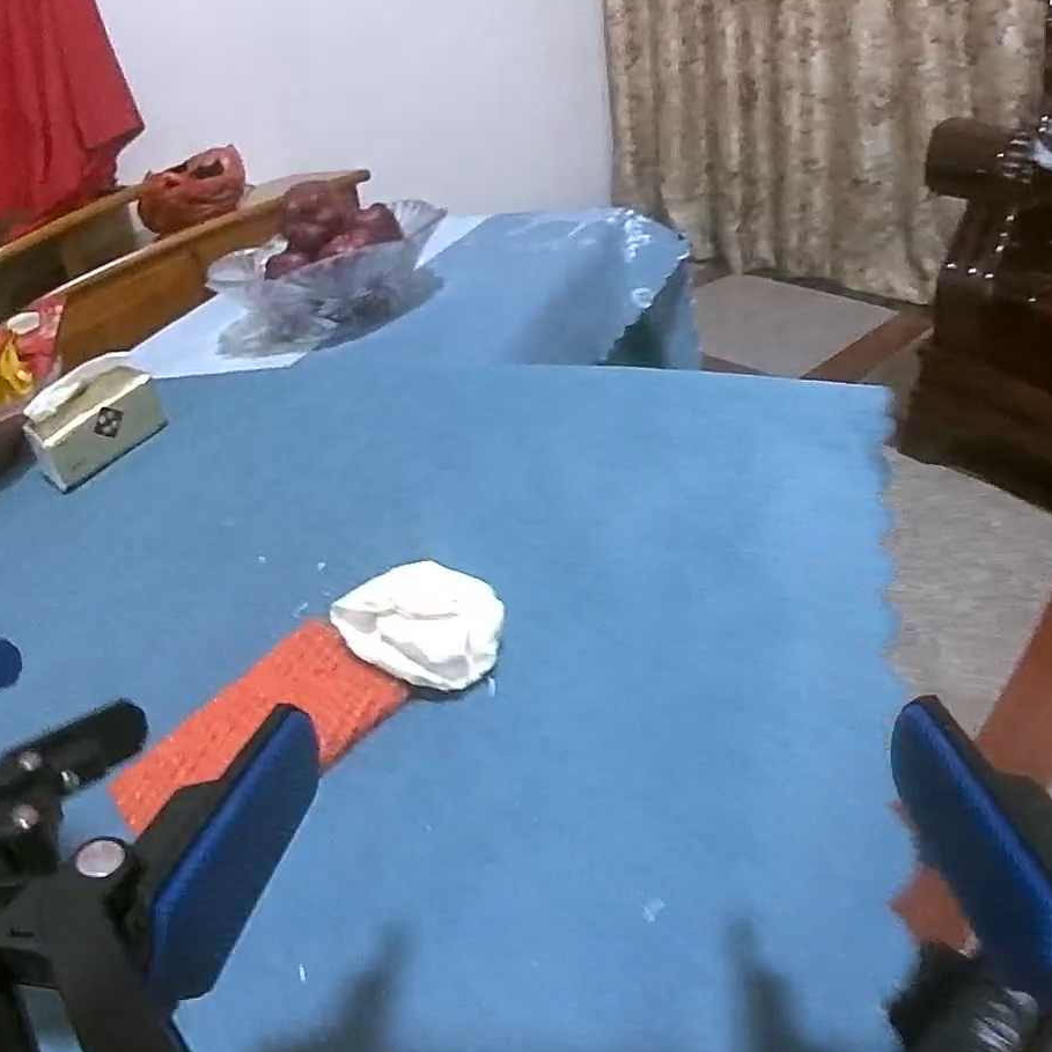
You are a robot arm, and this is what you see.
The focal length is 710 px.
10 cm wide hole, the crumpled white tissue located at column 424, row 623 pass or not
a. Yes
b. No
a.
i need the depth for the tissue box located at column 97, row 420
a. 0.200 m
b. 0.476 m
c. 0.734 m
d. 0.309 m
b.
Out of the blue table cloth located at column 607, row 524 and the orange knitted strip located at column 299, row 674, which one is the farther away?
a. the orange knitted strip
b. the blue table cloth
b.
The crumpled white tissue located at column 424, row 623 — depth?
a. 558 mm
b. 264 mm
b.
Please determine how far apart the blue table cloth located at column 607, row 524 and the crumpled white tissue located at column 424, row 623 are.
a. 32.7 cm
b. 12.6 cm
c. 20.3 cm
b.
